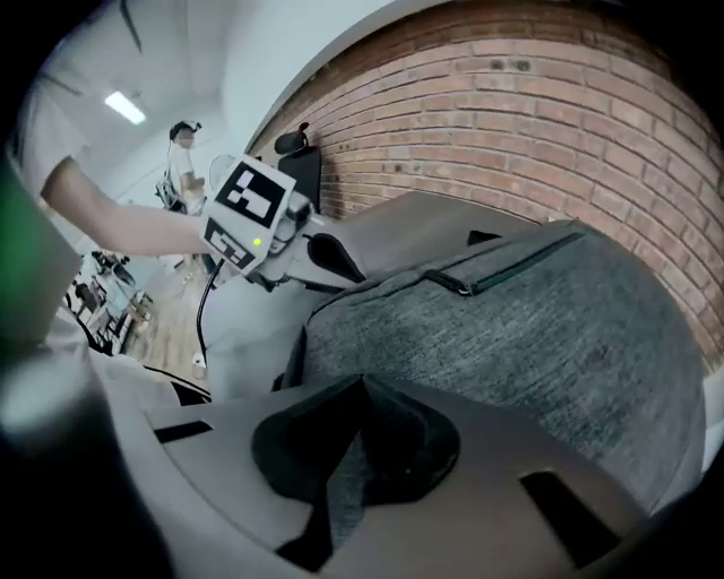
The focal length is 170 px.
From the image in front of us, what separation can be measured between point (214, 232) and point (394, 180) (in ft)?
2.559

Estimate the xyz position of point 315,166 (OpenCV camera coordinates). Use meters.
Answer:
(-0.284, -0.737, 0.873)

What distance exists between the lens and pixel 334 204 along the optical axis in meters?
1.201

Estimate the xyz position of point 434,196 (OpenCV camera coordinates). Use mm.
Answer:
(271, -354, 570)

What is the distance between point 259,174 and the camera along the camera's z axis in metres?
0.125

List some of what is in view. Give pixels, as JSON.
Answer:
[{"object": "closed front-pocket zipper", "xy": [509, 273]}, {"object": "grey fabric", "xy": [544, 338]}]

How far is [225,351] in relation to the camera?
224 mm

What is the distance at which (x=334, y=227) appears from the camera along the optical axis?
0.208 metres

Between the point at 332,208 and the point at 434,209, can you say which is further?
the point at 332,208

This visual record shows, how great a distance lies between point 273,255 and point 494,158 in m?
0.627

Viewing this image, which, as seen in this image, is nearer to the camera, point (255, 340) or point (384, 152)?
point (255, 340)

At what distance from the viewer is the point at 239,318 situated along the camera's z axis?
10.80 inches

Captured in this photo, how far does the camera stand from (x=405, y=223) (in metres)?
0.428

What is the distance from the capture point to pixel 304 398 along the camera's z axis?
73mm

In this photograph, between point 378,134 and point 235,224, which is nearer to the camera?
point 235,224

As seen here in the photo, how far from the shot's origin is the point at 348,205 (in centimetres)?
107.5

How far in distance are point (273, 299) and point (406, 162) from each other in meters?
0.705

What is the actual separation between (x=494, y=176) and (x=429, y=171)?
0.797 feet
